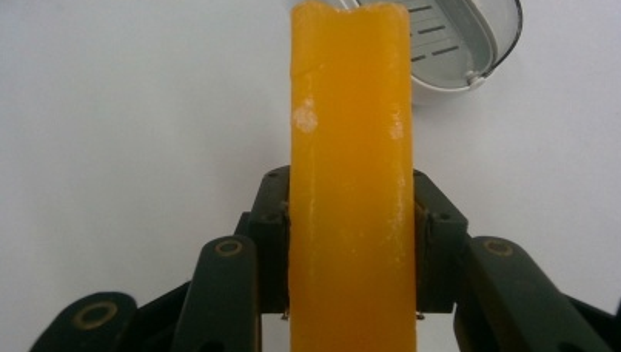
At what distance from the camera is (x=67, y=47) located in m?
0.22

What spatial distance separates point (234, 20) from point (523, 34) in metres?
0.22

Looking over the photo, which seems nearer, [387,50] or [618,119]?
[387,50]

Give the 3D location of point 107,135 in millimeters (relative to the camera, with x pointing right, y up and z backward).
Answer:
(-128, 26, -211)

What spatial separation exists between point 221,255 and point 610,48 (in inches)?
13.07

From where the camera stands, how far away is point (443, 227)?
0.242 feet

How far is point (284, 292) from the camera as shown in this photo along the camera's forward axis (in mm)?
80

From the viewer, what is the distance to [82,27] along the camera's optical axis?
0.23 metres

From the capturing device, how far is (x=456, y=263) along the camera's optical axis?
7.5 cm

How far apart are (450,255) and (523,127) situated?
20.4 centimetres

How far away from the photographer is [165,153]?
21.1 centimetres

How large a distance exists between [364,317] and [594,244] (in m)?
0.23

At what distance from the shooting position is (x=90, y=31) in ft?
0.74

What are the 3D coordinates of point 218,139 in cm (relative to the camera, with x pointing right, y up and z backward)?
(-5.9, 2.3, -21.5)

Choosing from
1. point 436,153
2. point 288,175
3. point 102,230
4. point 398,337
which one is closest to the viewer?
point 398,337

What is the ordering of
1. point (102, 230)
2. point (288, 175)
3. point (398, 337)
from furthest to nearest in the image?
point (102, 230) > point (288, 175) > point (398, 337)

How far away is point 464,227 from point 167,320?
0.07 meters

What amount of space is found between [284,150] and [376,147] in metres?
0.14

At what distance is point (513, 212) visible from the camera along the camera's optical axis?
21.9cm

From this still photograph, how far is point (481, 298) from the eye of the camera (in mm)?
61

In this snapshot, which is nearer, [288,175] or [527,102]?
[288,175]

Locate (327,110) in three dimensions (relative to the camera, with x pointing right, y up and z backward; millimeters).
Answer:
(4, 16, -82)

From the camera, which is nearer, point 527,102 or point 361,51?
point 361,51
